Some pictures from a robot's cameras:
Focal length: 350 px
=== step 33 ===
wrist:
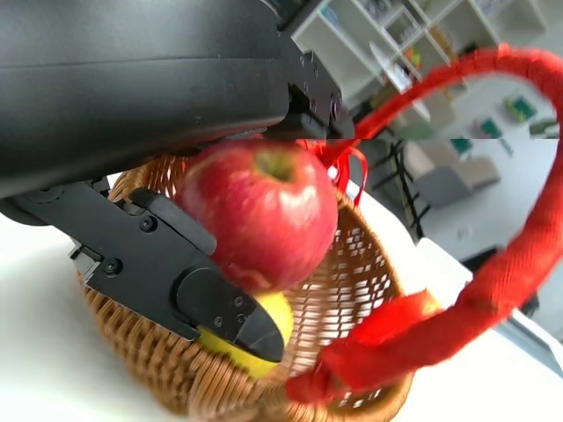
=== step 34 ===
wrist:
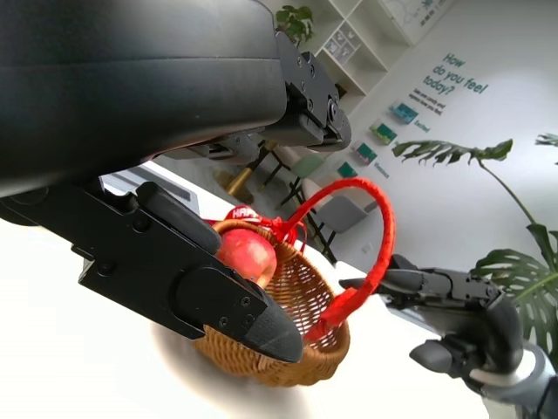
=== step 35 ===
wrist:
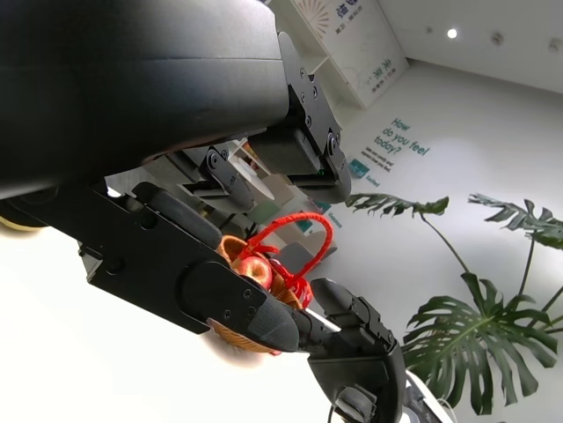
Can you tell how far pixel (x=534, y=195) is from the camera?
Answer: 2.53 m
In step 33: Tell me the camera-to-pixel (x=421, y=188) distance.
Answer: 2.68 m
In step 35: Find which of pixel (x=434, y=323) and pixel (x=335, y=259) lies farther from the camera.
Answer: pixel (x=335, y=259)
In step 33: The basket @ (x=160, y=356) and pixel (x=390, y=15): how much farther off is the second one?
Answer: 3.38 m
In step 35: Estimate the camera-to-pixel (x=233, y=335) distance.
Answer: 0.49 m
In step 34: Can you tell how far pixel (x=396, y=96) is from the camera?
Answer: 3.61 m
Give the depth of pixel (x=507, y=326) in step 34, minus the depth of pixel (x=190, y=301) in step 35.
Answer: 0.17 m
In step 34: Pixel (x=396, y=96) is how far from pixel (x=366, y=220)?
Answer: 1.38 m
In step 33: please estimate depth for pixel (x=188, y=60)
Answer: 0.07 m
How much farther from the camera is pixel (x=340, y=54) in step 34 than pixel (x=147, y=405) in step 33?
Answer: 3.56 m
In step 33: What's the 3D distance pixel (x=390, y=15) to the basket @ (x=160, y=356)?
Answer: 4.10 m
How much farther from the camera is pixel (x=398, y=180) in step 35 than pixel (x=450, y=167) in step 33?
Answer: 0.79 m
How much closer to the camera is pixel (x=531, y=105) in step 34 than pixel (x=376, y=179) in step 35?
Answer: 0.90 m
